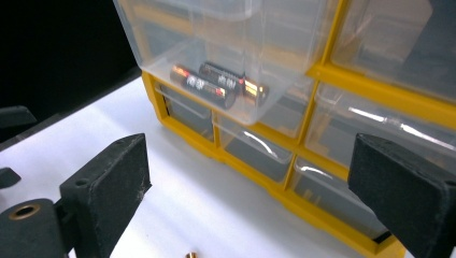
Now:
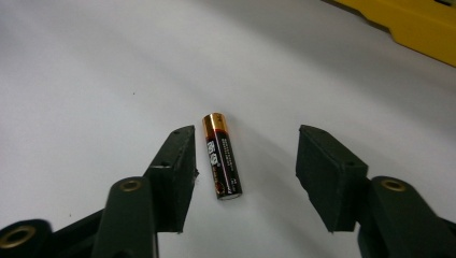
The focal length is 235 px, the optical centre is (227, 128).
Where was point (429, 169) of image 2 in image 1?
out of view
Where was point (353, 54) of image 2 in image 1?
[263, 213]
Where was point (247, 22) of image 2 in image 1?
[211, 189]
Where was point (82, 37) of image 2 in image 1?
hidden
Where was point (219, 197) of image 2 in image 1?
out of view
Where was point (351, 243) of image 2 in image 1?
out of view
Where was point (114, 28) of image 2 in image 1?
hidden
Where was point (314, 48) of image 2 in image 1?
[244, 209]
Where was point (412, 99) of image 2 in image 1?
[289, 242]
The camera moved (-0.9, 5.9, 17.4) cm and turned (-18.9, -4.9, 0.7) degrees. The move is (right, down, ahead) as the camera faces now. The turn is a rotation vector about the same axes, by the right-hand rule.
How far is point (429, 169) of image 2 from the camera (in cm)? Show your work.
Same point in image 1: out of view, so can't triangulate
Estimated depth ≈ 12.5 cm
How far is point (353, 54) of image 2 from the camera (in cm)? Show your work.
Same point in image 1: (263, 213)
Lens distortion: small
Without the rotation = (263, 213) rotated by (18.9, 4.9, -0.7) degrees = (282, 132)
Parallax in y = 132 - 54 = 78 px
Pixels from centre = 132 - 128 = 4 px
Depth = (focal length * move down - pixels from centre * move ahead) / parallax = (235 * 5.9 - 4 * 17.4) / 78 = (1386.5 - 69.6) / 78 = 1316.9 / 78 = 16.9 cm
